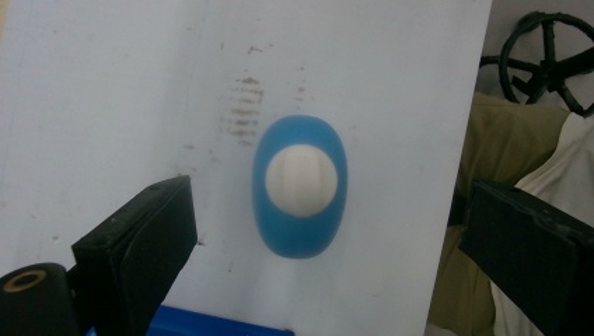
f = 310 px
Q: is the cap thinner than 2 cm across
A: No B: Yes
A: A
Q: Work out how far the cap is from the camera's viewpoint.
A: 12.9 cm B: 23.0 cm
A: A
